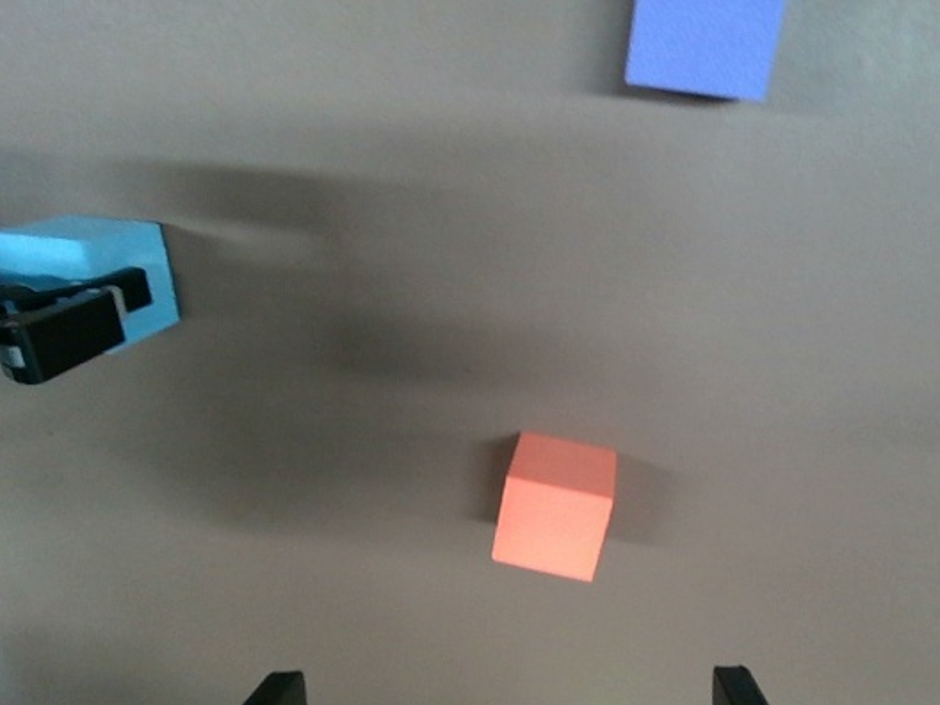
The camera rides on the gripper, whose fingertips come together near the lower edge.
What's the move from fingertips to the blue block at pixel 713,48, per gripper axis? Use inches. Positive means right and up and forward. [3, 8, 6]
